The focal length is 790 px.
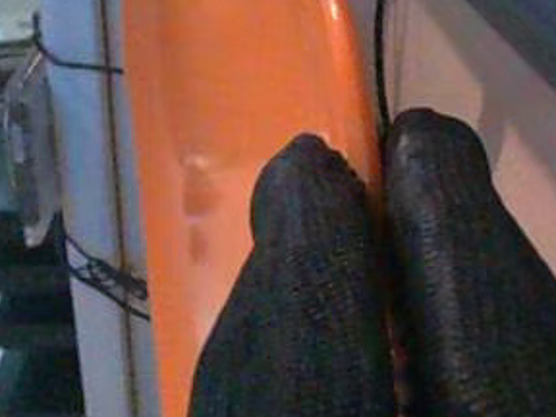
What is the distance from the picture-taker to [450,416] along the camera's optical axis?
0.063m

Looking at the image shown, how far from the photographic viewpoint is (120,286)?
636 millimetres

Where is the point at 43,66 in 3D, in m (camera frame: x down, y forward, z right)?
(-0.098, 0.534, -0.163)

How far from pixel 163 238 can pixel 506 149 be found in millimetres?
159

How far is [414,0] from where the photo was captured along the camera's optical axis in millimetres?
470

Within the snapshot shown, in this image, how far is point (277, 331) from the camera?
2.63 inches

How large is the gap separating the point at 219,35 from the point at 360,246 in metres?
0.142

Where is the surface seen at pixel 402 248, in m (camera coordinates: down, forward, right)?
(0.004, 0.080, 0.013)

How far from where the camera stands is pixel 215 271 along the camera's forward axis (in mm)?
236

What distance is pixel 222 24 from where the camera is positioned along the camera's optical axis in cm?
20.2

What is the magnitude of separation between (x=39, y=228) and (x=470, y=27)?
33.1cm

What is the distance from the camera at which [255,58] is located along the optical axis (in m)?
0.189

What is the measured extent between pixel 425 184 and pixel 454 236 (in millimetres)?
10

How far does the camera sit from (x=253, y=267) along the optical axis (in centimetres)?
7.6

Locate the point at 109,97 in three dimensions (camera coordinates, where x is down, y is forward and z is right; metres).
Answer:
(-0.080, 0.554, -0.121)

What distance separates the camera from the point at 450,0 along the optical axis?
0.405 metres
